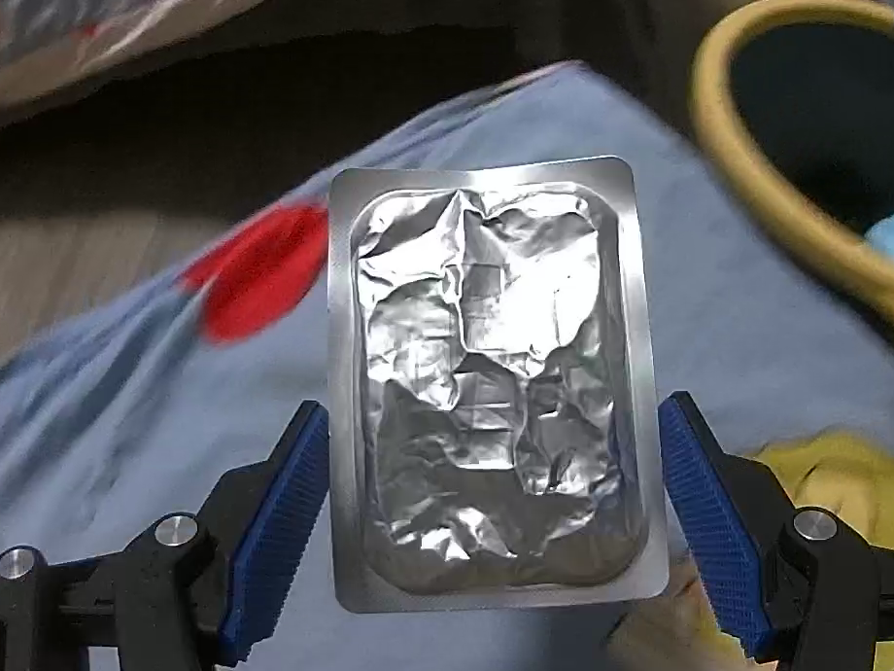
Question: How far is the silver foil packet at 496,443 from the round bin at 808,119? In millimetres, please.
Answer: Around 428mm

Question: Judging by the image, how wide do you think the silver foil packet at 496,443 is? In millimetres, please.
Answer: Around 63mm

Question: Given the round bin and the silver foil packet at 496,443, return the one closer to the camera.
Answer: The silver foil packet

